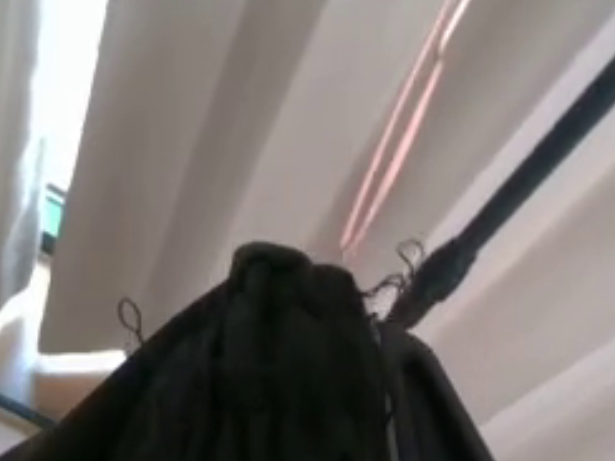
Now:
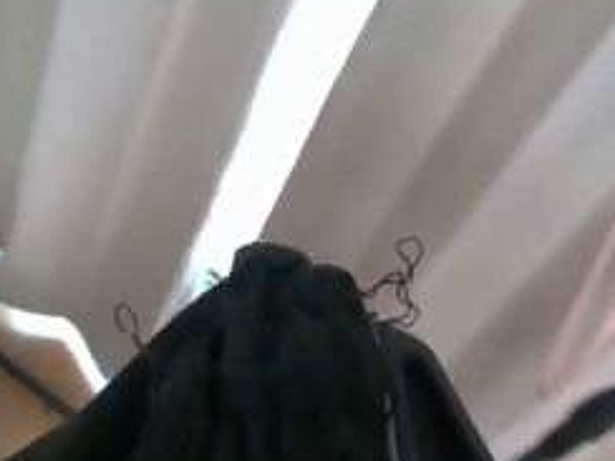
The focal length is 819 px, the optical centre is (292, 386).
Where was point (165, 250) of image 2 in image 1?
out of view
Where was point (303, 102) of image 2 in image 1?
out of view
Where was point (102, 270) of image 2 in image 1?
out of view
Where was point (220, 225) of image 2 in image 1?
[41, 141]
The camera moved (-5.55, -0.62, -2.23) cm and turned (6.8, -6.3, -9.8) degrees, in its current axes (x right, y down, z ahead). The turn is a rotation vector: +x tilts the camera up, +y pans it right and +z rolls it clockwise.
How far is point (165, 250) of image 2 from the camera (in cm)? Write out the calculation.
Match in image 1: out of view, so can't triangulate
Estimated depth ≈ 113.1 cm
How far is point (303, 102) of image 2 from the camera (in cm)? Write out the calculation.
Match in image 1: out of view, so can't triangulate
Estimated depth ≈ 86.9 cm
